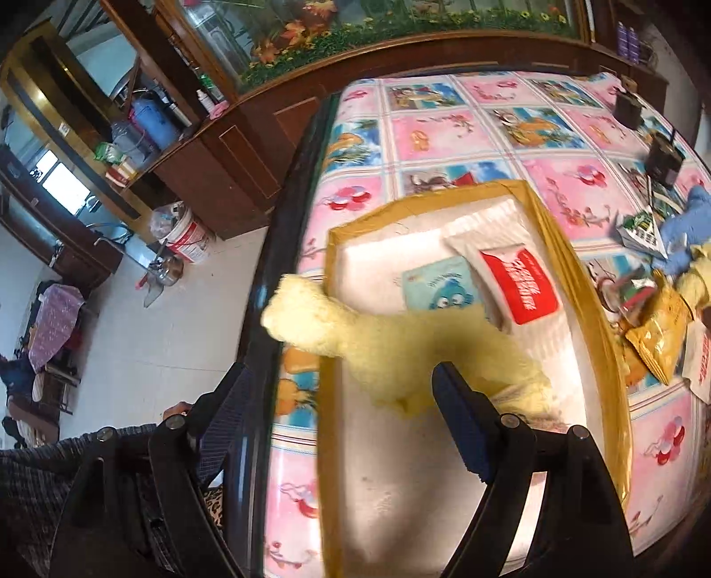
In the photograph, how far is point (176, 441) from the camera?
6.1 cm

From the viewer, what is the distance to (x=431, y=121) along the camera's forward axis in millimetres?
342

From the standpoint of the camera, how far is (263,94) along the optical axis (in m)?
1.015

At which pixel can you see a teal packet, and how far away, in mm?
[435, 283], 201 mm

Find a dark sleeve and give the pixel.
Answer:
(43, 479)

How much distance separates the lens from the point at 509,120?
292 mm

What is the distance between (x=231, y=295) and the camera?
1445mm

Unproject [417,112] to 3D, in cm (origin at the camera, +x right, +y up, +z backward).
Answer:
(12.3, 29.2, -36.5)

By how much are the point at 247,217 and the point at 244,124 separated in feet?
1.908

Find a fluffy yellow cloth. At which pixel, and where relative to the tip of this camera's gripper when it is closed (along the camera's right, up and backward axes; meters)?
(400, 347), offset (0.035, 0.001, -0.030)

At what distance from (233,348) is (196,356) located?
29.3 cm

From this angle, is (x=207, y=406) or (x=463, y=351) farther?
(x=463, y=351)

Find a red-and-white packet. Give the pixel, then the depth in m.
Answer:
(521, 283), 0.160 m

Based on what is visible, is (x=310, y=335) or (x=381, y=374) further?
(x=310, y=335)

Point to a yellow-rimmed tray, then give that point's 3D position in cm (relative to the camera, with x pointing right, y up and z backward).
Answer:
[573, 267], at (16.6, 1.7, -14.4)

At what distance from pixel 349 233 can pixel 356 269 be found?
3.6cm

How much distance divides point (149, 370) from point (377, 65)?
7.137 feet

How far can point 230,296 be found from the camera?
4.750 feet

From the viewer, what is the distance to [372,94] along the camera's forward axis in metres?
0.425

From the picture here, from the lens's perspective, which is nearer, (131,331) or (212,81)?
(212,81)

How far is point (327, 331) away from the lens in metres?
0.185

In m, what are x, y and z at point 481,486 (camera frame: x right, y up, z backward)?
(0.095, -0.132, -0.133)
